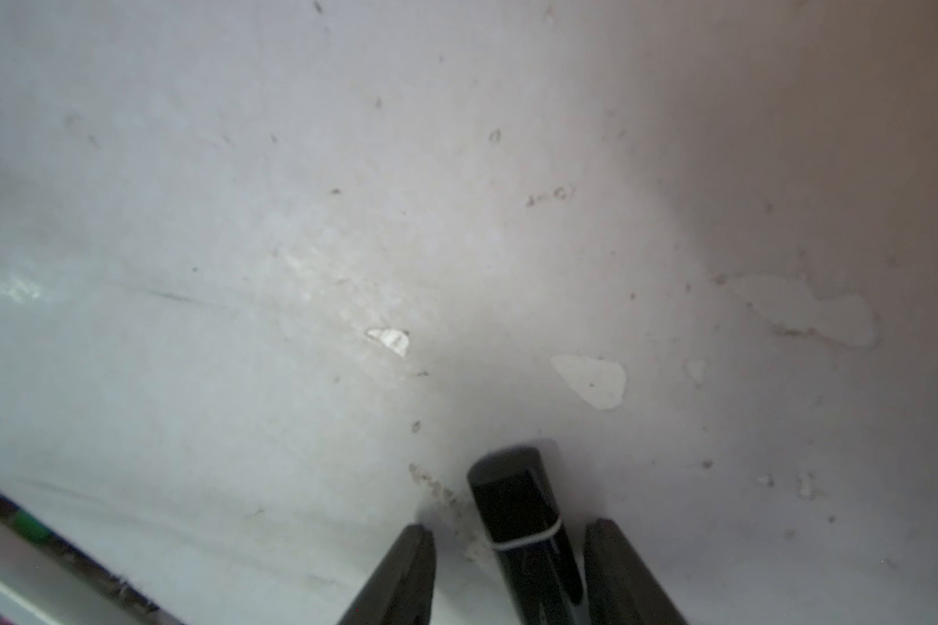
fingertips to the black flash drive at (530, 553) (centimetres): 1.1
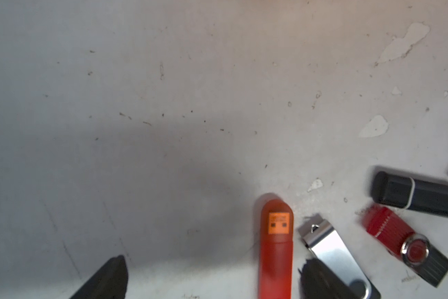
fingertips to the silver drive at (328, 248) (centimetres): 7.0
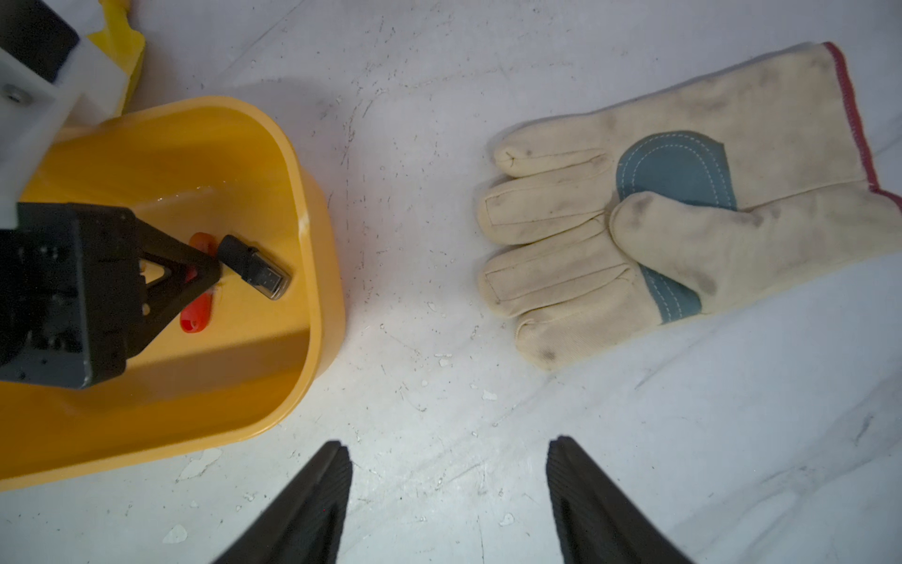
fingertips to the glove at (684, 205) (centimetres): 19.5
